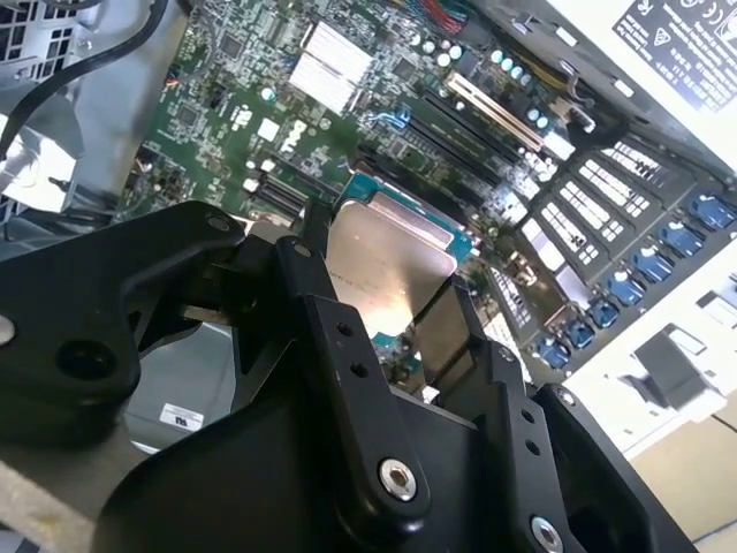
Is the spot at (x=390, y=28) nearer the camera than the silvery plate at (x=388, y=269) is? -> no
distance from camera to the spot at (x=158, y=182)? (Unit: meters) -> About 0.35 m from the camera.
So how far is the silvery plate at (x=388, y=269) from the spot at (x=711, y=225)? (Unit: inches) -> The distance is about 8 in.
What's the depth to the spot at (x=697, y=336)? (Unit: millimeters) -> It's roughly 476 mm from the lens.
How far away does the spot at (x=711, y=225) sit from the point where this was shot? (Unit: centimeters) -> About 24 cm.
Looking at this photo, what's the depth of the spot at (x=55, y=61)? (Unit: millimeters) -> I'd estimate 303 mm.
